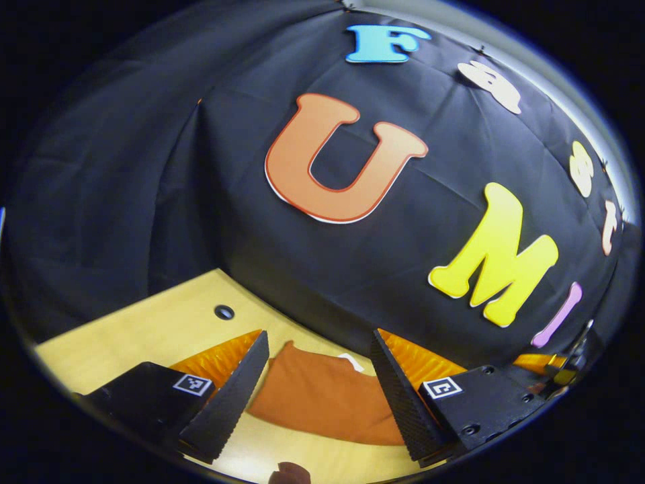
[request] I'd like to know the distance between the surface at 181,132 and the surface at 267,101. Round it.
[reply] They're about 26 centimeters apart.
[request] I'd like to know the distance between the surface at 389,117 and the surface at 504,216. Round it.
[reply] They're about 37 centimeters apart.
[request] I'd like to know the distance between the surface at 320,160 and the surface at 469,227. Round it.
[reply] They're about 37 centimeters apart.
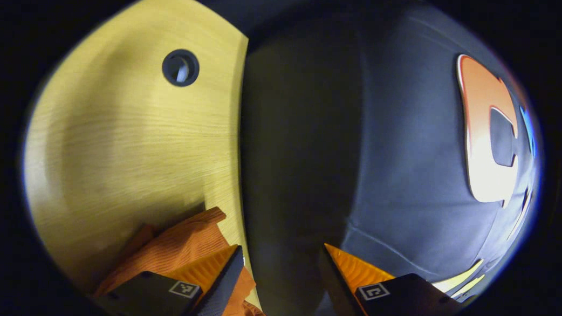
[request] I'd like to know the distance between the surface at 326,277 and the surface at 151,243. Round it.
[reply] They're about 16 centimeters apart.
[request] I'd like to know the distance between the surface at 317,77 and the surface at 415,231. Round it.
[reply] They're about 25 centimeters apart.
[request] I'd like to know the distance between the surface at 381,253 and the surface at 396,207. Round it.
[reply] They're about 8 centimeters apart.
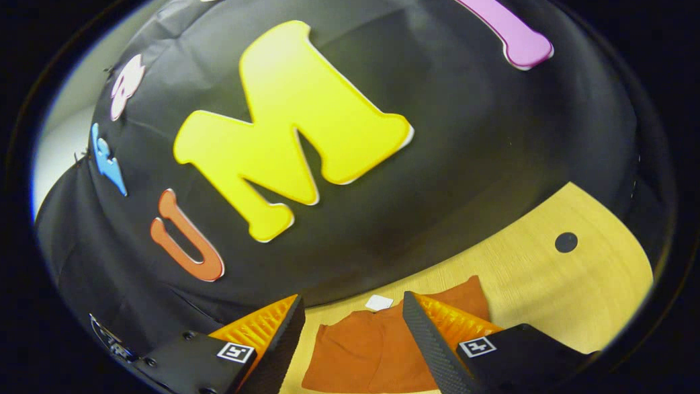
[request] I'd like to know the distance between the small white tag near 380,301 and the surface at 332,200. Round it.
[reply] They're about 35 centimeters apart.
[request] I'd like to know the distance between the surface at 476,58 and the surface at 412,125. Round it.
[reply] They're about 17 centimeters apart.
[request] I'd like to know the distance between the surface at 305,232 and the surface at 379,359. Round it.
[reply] They're about 35 centimeters apart.
